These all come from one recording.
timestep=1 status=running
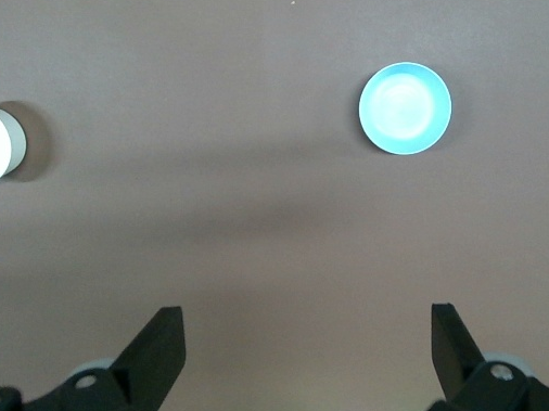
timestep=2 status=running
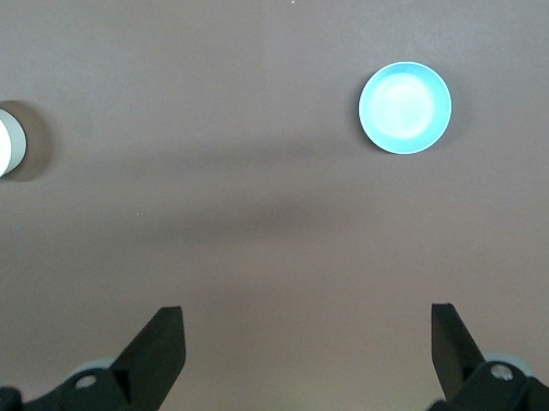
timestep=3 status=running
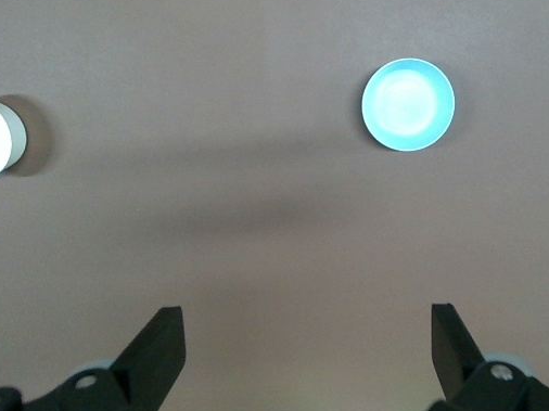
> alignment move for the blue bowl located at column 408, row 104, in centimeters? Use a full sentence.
Lining the jaws up with the blue bowl located at column 408, row 104 requires a translation of 11.4 centimetres right and 8.6 centimetres up.
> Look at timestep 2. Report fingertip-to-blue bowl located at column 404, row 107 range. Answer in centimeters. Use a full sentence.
The distance from the fingertips to the blue bowl located at column 404, row 107 is 44.6 centimetres.
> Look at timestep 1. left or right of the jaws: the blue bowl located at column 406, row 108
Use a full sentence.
Aligning the TCP with the blue bowl located at column 406, row 108 requires a shift to the right.
